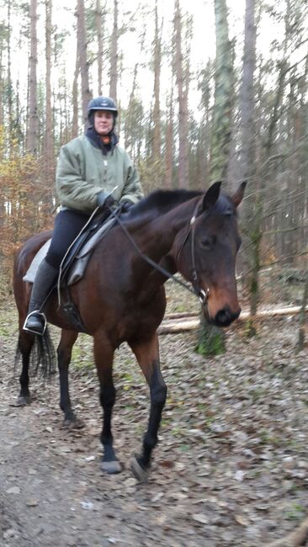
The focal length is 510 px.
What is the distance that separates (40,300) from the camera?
19.0ft

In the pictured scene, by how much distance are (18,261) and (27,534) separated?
13.6 ft

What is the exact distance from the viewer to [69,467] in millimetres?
4859

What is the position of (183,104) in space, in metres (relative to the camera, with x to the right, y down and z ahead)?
(1.36, -7.66, 23.17)

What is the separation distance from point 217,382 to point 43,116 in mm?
32321

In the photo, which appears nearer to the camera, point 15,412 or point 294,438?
point 294,438

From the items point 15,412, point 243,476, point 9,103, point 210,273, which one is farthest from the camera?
point 9,103

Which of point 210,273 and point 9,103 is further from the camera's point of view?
point 9,103

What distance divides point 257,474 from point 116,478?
4.17 feet

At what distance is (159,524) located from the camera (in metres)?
3.82

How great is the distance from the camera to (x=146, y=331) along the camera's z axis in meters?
4.78

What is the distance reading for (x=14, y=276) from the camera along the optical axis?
7152 millimetres

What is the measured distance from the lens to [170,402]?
634 centimetres

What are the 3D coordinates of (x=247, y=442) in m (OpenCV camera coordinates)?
(0.92, 1.65, 4.99)

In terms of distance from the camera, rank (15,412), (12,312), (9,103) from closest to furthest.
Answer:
1. (15,412)
2. (12,312)
3. (9,103)

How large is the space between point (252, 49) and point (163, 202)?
6.81 metres

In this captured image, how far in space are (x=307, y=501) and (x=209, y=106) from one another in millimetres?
21854

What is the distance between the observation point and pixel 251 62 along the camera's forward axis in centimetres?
941

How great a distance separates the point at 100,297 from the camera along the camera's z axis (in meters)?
4.82

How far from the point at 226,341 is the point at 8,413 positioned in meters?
3.62

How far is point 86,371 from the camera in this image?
8273mm

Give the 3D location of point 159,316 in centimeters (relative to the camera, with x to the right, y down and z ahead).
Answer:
(5, 41, 482)

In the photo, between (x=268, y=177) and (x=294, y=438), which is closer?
(x=294, y=438)
